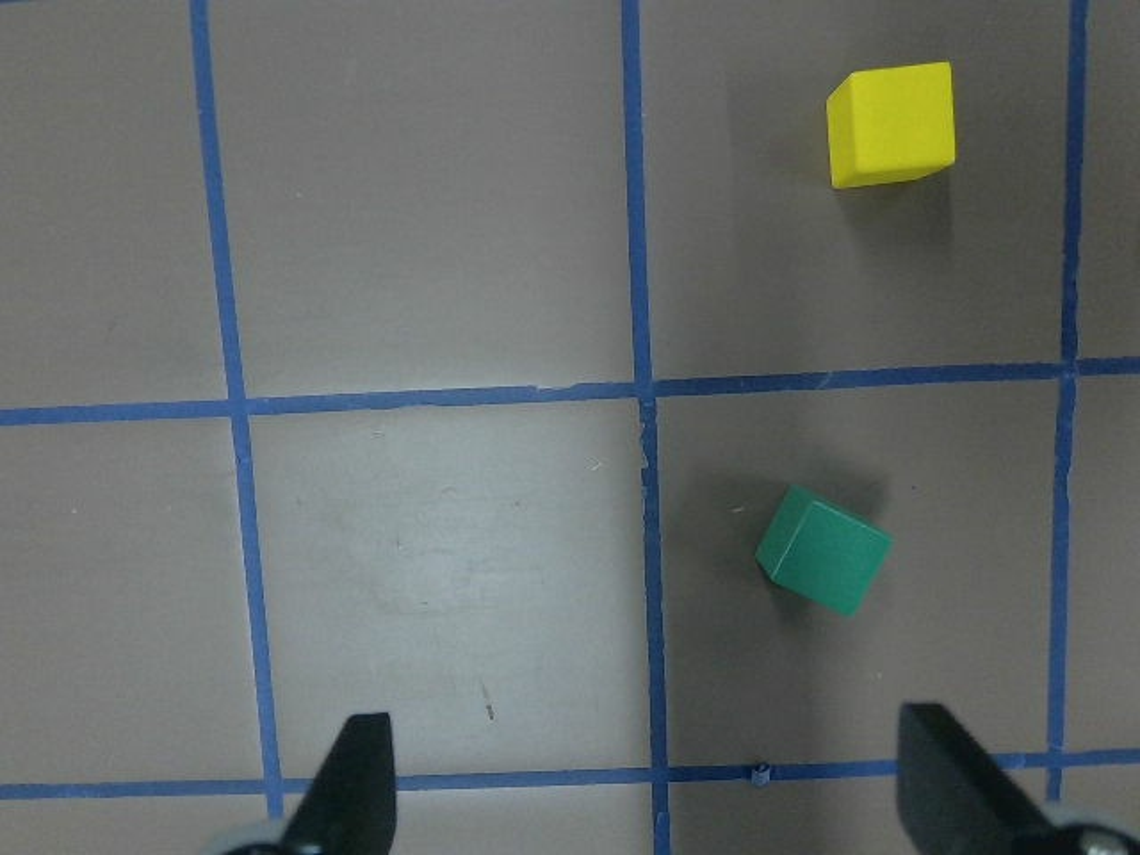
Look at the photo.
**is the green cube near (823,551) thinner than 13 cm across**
yep

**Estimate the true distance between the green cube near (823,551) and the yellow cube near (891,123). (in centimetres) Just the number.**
22.0

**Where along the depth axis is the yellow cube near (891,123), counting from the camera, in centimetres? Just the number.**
41.3

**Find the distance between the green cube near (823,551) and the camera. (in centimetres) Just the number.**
44.1

